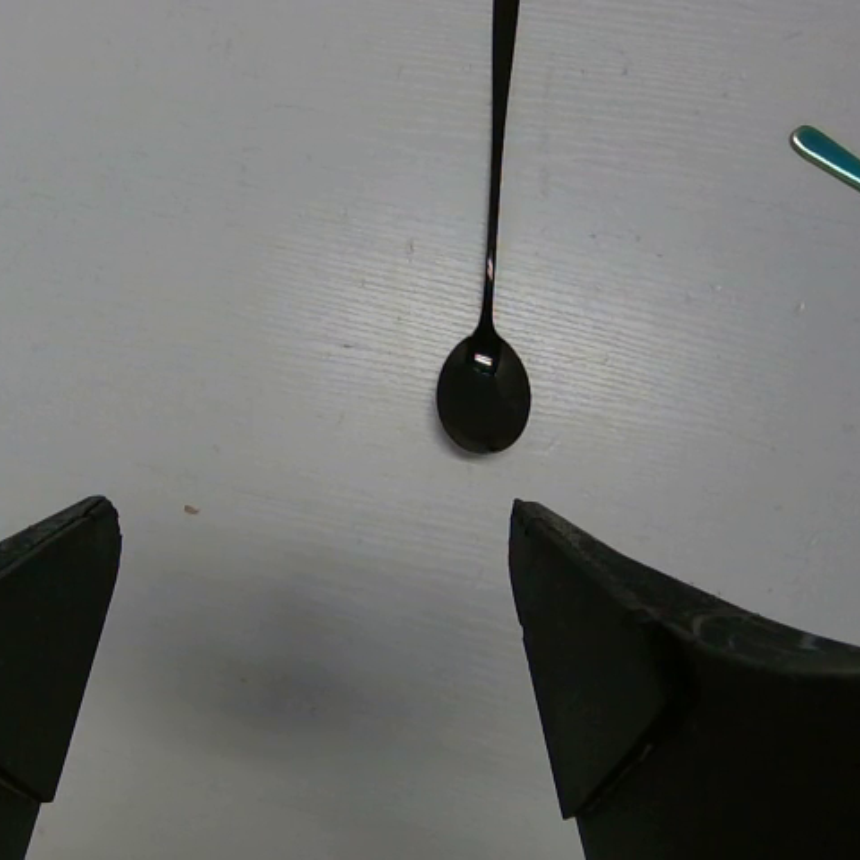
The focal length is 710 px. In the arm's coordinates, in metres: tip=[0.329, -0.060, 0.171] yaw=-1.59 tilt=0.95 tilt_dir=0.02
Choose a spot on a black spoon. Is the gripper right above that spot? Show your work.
Black spoon: at (482, 384)
Where the gripper would land: (348, 497)
Offset right in the picture: about 0.057 m
Offset up in the picture: about 0.048 m
Picture right, in the arm's axes = (cos(yaw), sin(yaw)) = (cos(-1.59), sin(-1.59)) = (-0.019, -1.000)
Picture up, in the arm's axes = (-sin(yaw), cos(yaw)) = (1.000, -0.019)
Move = offset right * picture right + offset up * picture up = 0.057 * (-0.019, -1.000) + 0.048 * (1.000, -0.019) = (0.047, -0.058) m
Goal = tip + move = (0.329, -0.060) + (0.047, -0.058) = (0.376, -0.118) m
Distance to move = sqrt(0.047^2 + (-0.058)^2) = 0.075 m
Lined up (within 0.02 m)? 0.075 >= 0.02, so no
